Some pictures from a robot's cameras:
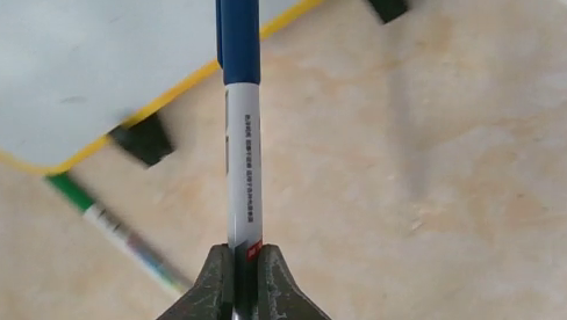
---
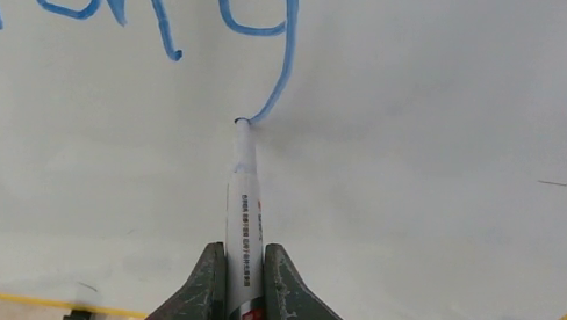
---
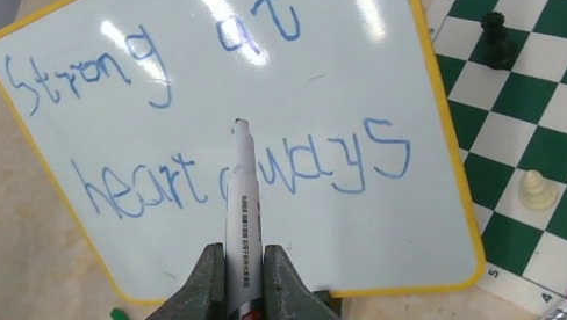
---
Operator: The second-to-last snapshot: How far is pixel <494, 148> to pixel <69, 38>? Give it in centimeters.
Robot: 14.8
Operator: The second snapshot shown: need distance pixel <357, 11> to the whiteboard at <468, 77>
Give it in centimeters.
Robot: 4.3
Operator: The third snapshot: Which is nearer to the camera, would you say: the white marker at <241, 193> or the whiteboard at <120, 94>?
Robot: white marker
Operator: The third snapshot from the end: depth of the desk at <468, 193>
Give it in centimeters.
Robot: 22.7
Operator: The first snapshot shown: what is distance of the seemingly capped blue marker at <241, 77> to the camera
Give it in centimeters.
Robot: 14.2
